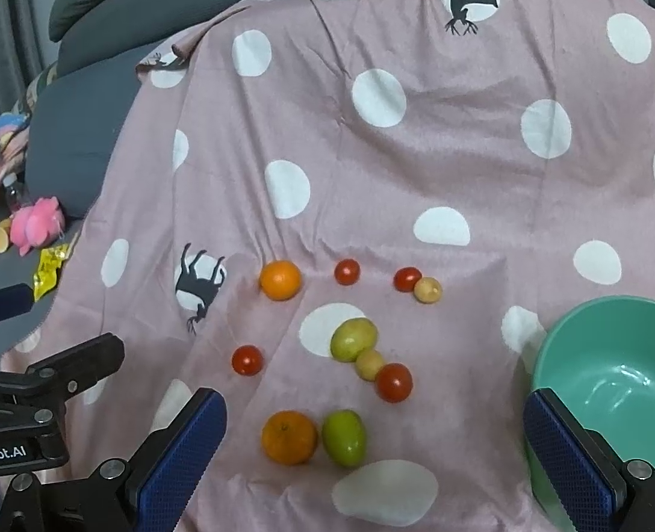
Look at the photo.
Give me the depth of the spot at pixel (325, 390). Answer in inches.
12.2 inches.
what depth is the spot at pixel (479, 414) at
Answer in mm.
Estimated at 248 millimeters.
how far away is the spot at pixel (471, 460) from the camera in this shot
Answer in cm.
It's 21.9 centimeters away.
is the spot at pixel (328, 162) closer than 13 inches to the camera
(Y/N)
N
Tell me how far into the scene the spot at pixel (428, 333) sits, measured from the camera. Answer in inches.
13.3 inches or so.
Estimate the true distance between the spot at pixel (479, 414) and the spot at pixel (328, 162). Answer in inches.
Just about 13.2 inches.
